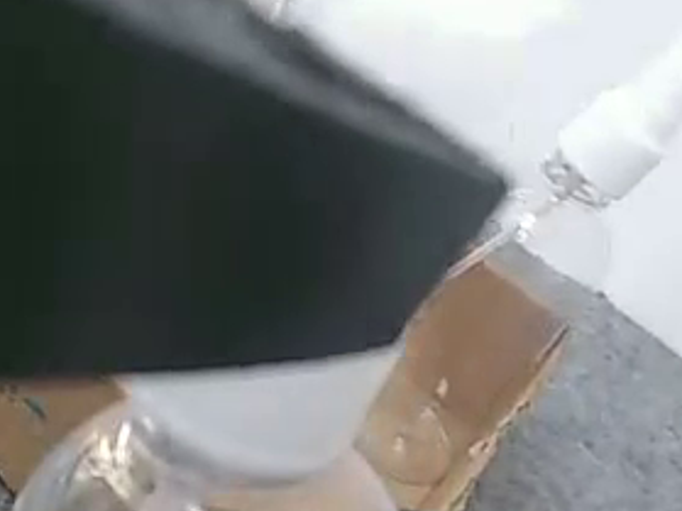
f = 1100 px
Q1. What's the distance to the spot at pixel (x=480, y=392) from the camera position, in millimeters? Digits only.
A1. 370

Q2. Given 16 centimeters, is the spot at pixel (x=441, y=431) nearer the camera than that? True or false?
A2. False.

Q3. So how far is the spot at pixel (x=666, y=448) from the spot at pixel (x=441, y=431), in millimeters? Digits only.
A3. 112

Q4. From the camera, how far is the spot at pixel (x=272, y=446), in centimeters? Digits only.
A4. 10.1

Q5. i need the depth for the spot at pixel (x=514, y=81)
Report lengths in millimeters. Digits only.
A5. 498

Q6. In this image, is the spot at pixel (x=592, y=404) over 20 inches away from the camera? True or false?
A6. False.

